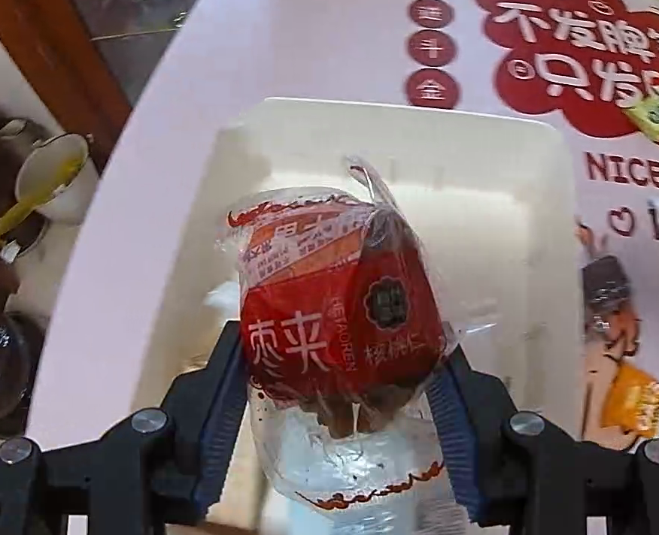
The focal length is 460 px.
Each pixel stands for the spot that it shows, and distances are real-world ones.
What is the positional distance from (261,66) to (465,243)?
28.5cm

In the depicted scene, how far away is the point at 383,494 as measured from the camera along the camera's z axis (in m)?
0.112

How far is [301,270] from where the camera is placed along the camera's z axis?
3.97 inches

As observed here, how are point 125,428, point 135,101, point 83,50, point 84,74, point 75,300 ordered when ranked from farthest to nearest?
point 135,101
point 84,74
point 83,50
point 75,300
point 125,428

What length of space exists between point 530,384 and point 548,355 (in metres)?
0.032

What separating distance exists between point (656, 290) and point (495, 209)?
0.160m

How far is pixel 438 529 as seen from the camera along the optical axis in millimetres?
221

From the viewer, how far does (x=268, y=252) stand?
0.354ft

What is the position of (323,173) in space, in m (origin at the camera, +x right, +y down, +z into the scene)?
(-0.005, -0.078, 0.380)

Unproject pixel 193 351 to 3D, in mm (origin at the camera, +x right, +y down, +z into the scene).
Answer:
(-91, 58, 301)

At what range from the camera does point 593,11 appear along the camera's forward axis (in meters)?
0.462

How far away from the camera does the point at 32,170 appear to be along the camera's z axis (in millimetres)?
1180

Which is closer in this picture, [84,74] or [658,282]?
[658,282]

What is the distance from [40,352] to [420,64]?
3.623 ft

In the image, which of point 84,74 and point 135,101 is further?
point 135,101

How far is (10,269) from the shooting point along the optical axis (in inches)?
45.85

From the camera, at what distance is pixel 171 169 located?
411 mm

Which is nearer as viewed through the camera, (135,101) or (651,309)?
(651,309)

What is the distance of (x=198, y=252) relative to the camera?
0.296 meters

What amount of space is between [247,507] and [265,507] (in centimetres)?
1.2

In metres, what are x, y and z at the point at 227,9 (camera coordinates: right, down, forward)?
(-0.131, -0.324, 0.510)

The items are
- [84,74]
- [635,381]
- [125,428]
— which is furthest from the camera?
[84,74]

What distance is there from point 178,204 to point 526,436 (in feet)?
1.218
